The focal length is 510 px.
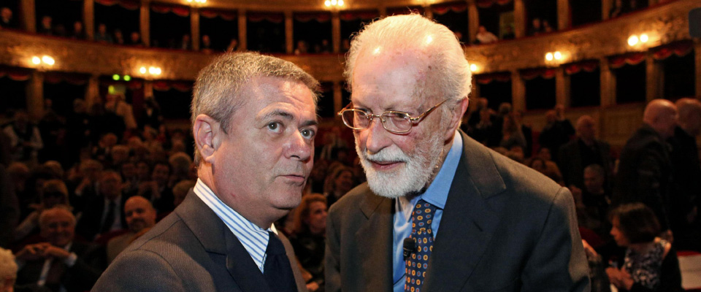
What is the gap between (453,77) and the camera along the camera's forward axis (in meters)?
1.61

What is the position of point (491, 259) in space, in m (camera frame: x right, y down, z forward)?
(0.43, 0.35, 1.55)

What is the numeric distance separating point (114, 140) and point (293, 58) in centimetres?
1065

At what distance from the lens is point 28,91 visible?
15.5m

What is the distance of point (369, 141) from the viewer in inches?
61.6

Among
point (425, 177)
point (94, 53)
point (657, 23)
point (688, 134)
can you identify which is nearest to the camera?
point (425, 177)

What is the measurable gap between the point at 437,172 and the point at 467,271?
0.34m

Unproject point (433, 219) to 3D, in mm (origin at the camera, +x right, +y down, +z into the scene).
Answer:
(277, 245, 1695)

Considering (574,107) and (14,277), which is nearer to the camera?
(14,277)

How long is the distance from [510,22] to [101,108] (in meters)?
14.7

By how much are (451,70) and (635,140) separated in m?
3.55

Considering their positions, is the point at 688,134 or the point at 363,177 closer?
the point at 688,134

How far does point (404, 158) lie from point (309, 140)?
306 millimetres

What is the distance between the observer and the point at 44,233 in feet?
12.4

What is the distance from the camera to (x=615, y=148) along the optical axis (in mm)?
13547

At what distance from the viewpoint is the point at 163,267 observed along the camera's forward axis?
1.14m

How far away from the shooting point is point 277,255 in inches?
60.4

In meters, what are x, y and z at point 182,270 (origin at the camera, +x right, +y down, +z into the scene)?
(-0.39, 0.29, 1.17)

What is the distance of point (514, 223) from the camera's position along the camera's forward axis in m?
1.54

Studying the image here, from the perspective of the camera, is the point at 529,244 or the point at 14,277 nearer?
the point at 529,244

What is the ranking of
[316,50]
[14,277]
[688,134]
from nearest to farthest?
[14,277] < [688,134] < [316,50]

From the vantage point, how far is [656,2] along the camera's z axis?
44.8ft

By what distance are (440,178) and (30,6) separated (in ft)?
57.6
